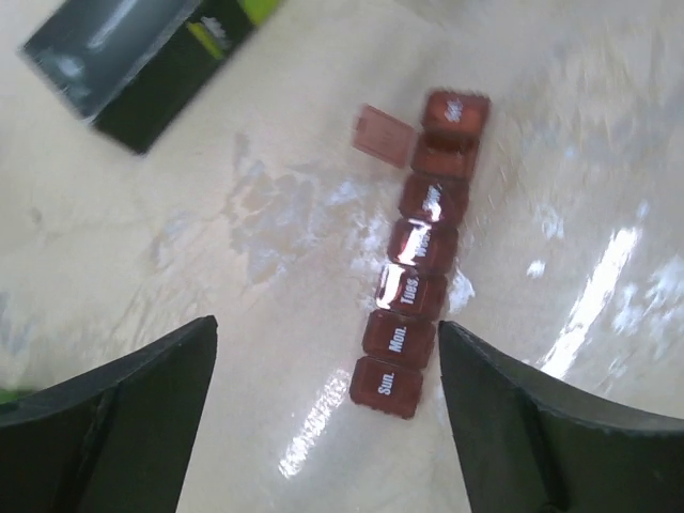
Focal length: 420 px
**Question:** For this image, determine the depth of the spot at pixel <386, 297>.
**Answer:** 248 mm.

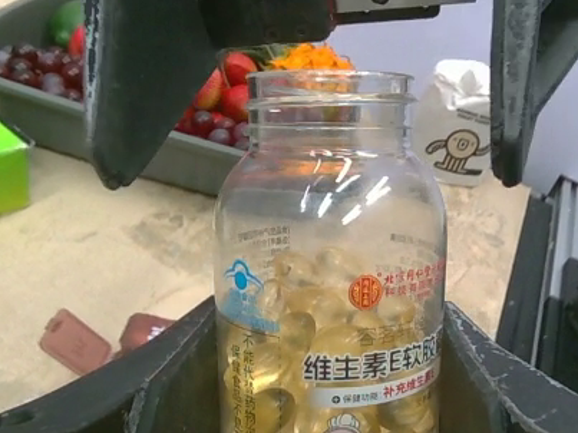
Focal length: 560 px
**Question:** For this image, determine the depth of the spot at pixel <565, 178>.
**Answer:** 699 mm.

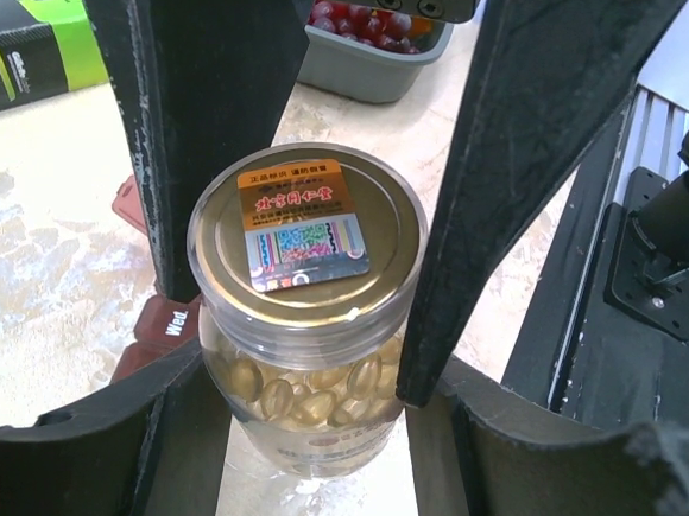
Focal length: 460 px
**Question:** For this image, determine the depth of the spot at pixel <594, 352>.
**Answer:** 329 mm.

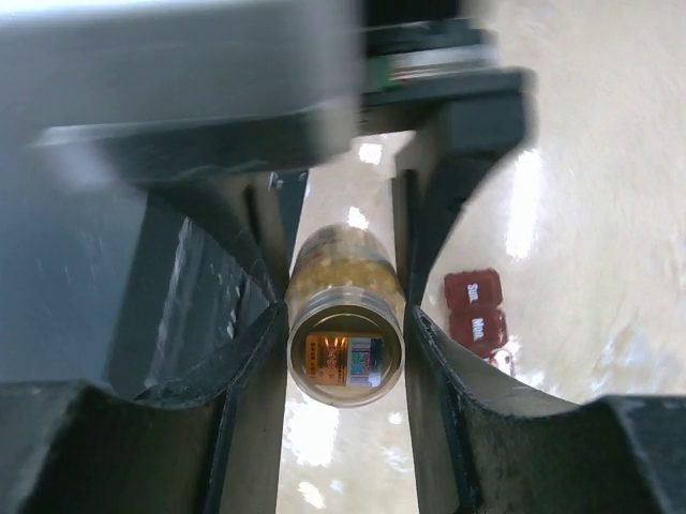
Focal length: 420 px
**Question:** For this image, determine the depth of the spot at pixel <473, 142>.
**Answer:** 96 mm.

